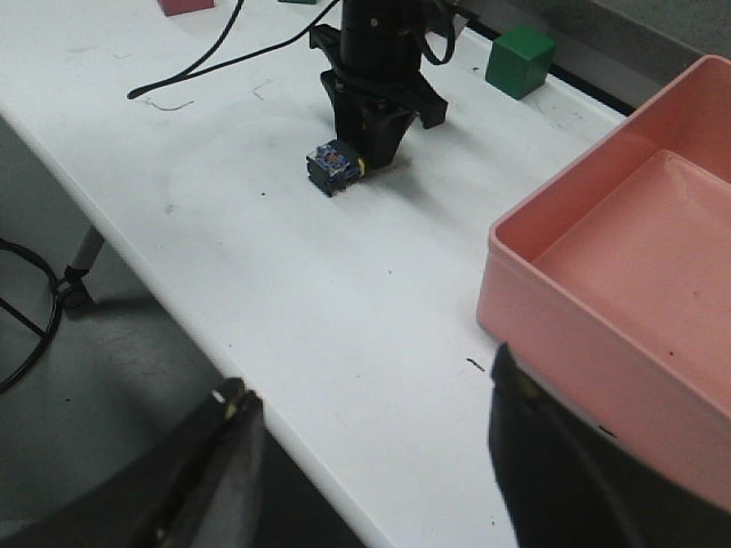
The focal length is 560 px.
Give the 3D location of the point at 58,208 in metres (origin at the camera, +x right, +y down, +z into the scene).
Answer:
(-0.751, -0.130, 1.405)

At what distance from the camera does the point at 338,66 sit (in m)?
0.470

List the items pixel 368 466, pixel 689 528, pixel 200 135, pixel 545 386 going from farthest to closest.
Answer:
pixel 200 135 → pixel 545 386 → pixel 368 466 → pixel 689 528

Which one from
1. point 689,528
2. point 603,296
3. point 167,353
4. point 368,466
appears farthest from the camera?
point 167,353

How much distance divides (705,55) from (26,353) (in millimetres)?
1258

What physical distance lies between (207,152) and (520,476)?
1.608 feet

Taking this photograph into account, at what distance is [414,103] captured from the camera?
1.446 ft

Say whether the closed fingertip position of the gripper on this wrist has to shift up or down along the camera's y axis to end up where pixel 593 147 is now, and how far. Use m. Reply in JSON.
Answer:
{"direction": "up", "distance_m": 0.114}

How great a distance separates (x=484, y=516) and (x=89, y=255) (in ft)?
3.574

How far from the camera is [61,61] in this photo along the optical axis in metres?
0.604

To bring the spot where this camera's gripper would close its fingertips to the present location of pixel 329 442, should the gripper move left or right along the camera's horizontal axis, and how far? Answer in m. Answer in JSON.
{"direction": "left", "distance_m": 0.025}

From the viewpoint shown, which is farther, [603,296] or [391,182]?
[391,182]

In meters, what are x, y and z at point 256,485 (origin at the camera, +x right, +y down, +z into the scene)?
(-0.021, 0.044, 0.111)

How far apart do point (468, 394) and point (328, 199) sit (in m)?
0.213

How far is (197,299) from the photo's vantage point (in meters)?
0.435

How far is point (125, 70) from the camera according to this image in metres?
0.600

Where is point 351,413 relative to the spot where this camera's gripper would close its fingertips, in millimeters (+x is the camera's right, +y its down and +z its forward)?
(-10, 73, 270)

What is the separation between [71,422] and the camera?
3.590 feet

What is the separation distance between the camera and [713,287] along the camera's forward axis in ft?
1.504

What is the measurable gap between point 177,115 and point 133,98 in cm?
5.3

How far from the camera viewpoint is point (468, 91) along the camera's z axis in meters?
0.608

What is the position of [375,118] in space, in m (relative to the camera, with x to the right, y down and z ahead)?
(0.011, -0.118, 0.466)

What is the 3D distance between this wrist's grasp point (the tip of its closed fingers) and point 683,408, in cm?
26.6

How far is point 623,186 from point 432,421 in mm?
297

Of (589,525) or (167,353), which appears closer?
(589,525)

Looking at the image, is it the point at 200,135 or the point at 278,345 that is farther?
the point at 200,135

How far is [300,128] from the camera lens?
0.562 metres
